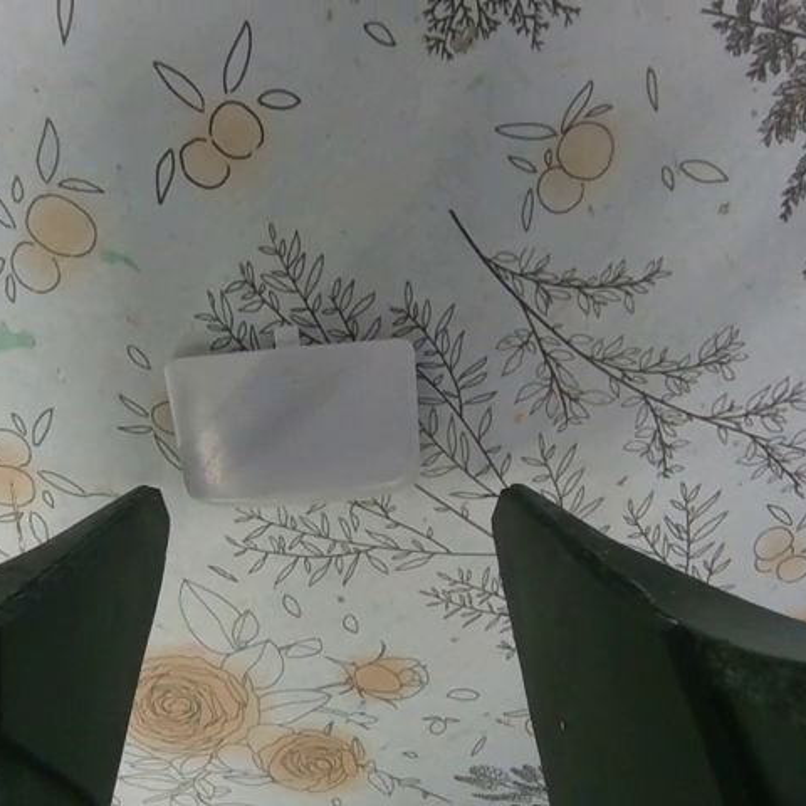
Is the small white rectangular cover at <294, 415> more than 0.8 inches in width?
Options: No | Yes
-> Yes
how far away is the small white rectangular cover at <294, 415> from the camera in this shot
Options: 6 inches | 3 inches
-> 6 inches
